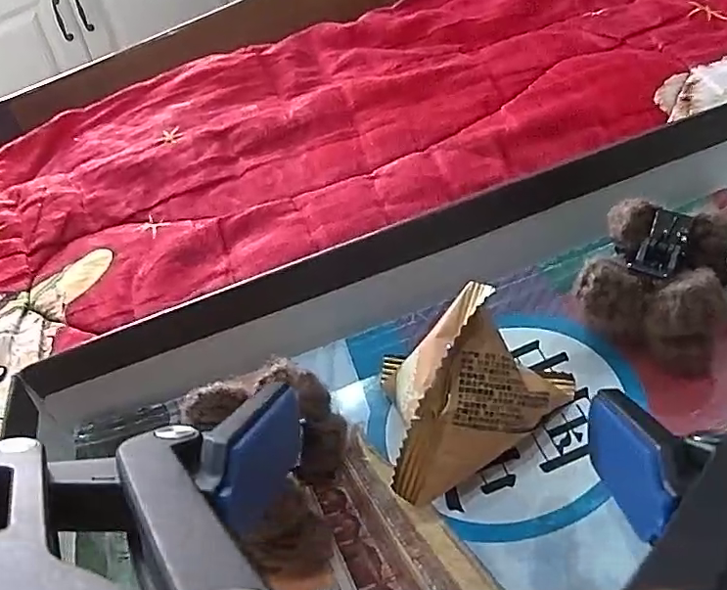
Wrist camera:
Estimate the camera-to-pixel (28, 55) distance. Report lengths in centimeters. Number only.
156

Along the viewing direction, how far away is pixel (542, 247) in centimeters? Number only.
25

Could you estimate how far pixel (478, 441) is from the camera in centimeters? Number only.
19

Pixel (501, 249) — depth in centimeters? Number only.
25

